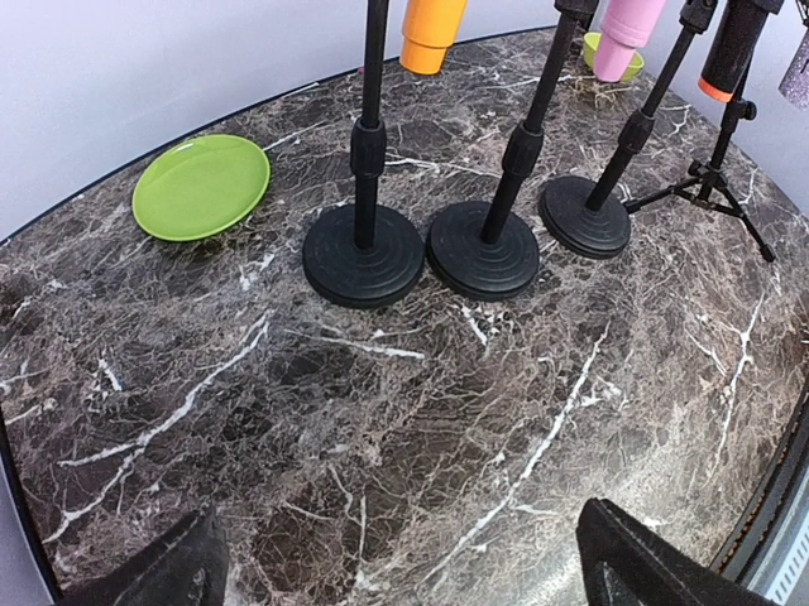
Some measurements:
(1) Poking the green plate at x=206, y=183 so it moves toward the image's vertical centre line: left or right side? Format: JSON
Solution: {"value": "left"}
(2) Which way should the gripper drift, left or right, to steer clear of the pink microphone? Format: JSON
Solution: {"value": "left"}
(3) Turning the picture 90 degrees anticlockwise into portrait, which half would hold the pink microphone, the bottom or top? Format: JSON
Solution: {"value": "top"}
